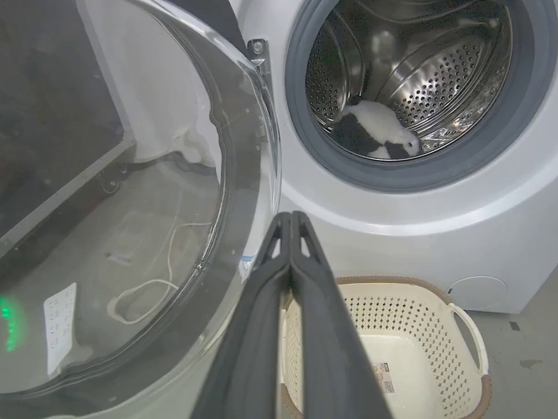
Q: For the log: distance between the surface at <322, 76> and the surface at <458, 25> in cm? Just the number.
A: 31.4
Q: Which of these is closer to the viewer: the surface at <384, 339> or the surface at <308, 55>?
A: surface at <308, 55>
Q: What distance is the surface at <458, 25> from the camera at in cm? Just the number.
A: 56.8
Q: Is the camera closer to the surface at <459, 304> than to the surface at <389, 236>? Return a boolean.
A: false
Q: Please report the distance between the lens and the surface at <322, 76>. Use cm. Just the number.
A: 68.0
